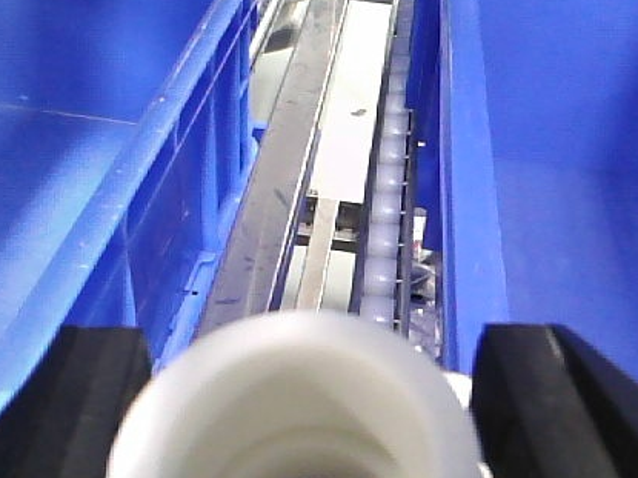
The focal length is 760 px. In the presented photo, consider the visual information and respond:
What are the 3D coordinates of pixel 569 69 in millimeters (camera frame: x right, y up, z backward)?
(178, 120, -542)

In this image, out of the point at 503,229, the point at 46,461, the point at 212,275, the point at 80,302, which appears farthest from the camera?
the point at 503,229

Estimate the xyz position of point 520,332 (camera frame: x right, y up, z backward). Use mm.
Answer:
(27, -13, -106)

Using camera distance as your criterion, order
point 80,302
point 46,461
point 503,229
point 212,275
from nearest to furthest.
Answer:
point 46,461 < point 80,302 < point 212,275 < point 503,229

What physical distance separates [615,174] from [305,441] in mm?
541

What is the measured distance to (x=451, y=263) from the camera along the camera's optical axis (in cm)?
27.7

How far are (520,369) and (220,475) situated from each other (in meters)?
0.040

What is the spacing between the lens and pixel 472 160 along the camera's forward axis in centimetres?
32.3

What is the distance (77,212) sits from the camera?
529mm

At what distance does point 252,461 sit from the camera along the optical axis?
0.343 ft

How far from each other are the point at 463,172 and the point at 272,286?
0.508 feet

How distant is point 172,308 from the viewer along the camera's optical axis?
0.448 metres

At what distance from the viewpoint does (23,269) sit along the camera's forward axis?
49.1cm

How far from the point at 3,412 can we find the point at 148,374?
0.064 feet

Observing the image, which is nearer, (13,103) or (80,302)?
(80,302)

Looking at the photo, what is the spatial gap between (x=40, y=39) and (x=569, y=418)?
0.559 meters

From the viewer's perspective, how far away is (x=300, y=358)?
101mm

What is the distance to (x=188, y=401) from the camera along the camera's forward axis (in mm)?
94

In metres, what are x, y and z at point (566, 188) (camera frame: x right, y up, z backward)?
(0.185, 0.038, -0.577)

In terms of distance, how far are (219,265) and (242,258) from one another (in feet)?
0.046

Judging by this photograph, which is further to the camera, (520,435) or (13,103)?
(13,103)

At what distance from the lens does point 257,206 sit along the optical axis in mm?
494

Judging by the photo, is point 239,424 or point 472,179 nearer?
point 239,424
